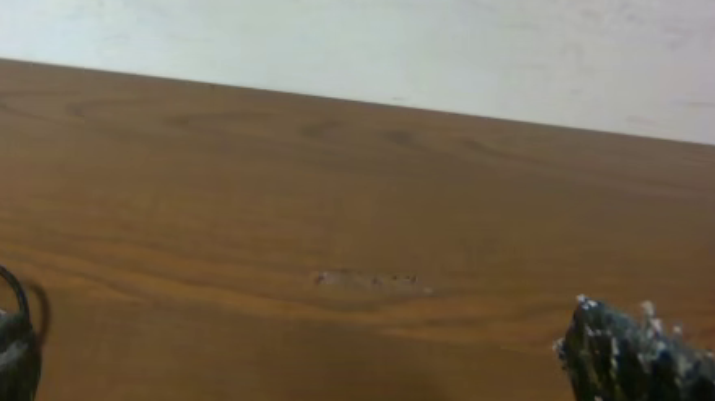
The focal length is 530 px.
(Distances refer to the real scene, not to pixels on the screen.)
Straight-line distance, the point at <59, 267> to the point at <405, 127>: 361 millimetres.
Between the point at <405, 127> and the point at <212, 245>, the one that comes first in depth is the point at <212, 245>.
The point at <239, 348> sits 296 millimetres from the camera.
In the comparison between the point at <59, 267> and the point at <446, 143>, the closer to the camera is the point at <59, 267>.
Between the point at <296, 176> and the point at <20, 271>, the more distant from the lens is the point at <296, 176>.
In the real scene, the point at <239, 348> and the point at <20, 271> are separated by 149 millimetres, point to point.
